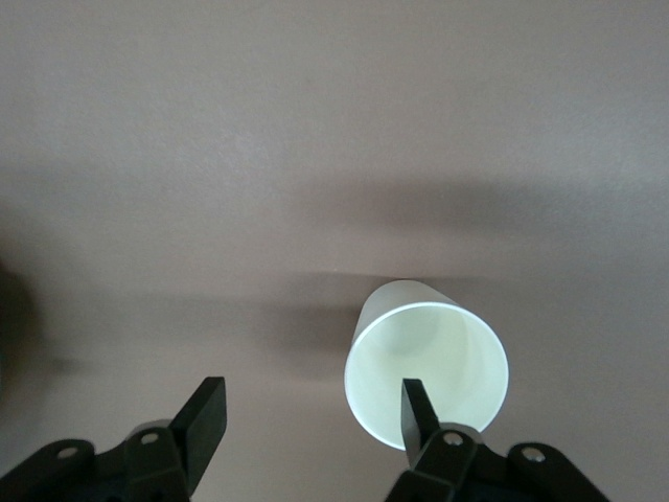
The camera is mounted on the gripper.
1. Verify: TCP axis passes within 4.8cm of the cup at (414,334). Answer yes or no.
No.
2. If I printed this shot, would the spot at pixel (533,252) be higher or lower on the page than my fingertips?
Higher.
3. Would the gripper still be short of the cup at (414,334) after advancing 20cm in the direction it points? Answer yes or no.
No.
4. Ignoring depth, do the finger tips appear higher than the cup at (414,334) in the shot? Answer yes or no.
No.
